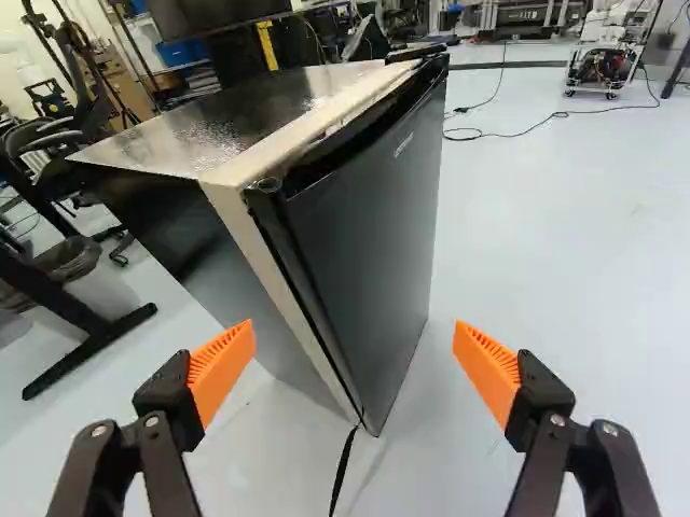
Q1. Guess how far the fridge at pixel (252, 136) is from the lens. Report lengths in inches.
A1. 10.8

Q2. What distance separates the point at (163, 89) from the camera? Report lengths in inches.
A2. 146.1

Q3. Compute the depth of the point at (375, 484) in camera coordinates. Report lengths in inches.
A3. 26.1

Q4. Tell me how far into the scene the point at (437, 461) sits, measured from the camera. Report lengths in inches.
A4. 26.6

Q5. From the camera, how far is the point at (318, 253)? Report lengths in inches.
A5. 9.9

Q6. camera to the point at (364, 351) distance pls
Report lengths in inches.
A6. 17.5

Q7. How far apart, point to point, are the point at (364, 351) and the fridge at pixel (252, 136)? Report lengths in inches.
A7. 14.0

